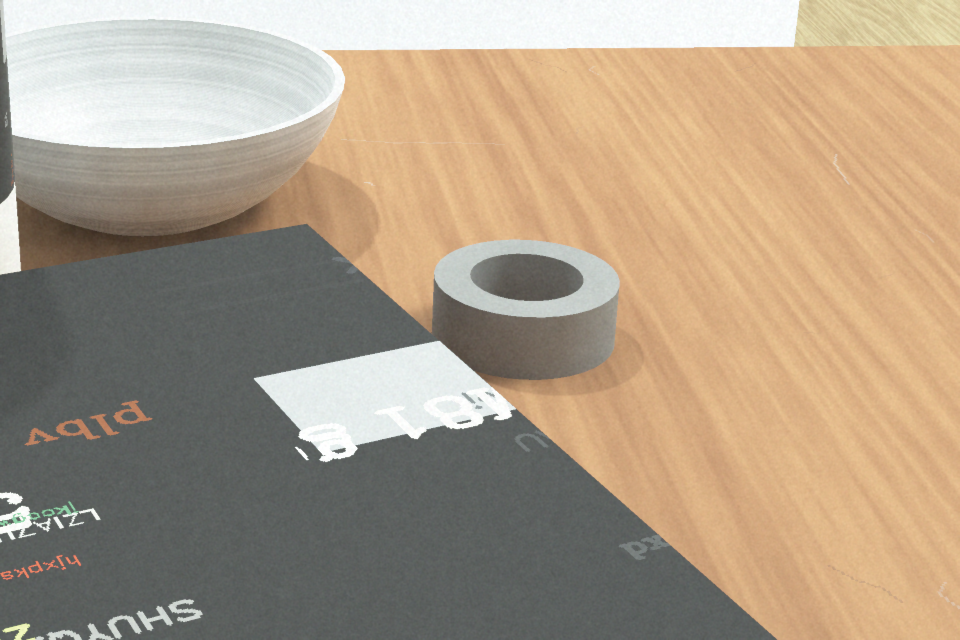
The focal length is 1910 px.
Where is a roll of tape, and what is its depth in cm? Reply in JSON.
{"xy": [525, 326], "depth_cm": 51.4}
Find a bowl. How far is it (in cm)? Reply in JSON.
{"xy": [162, 105], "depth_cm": 65.7}
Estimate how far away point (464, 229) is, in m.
0.61
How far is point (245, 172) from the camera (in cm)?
56.8
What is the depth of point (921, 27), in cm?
153.1
